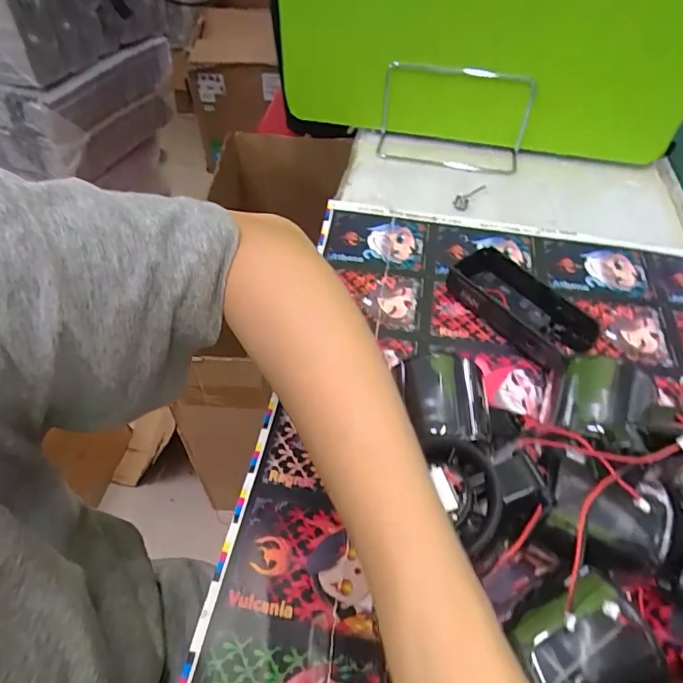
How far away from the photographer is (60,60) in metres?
0.978

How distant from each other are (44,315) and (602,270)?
1.291 ft

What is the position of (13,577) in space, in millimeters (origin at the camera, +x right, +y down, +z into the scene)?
(-138, 99, 201)

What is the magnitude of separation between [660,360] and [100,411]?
36.1 centimetres

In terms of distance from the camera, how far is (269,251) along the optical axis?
23.1 centimetres

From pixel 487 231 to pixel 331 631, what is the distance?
13.01 inches

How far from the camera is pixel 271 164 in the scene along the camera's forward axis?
110.7cm

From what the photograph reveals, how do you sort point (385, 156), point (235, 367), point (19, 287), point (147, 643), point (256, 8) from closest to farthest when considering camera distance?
point (19, 287) < point (147, 643) < point (385, 156) < point (235, 367) < point (256, 8)

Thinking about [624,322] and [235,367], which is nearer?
[624,322]

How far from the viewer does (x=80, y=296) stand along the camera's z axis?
0.188 m

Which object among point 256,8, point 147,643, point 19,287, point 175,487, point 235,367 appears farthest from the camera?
point 256,8

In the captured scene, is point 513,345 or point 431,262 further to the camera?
point 431,262

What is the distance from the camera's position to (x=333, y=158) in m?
1.021

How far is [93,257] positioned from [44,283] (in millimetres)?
21

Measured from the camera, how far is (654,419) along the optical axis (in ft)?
0.812

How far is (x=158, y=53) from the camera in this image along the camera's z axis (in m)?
1.218

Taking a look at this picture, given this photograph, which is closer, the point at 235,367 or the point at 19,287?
the point at 19,287

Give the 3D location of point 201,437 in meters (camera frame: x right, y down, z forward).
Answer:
(-0.233, 0.159, 0.793)

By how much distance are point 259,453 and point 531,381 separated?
0.621 ft

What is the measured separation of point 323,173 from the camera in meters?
1.085

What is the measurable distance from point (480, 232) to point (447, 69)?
173mm

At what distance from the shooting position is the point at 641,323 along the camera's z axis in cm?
35.8

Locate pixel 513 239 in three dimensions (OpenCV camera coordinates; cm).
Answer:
(14.8, -8.8, 41.3)
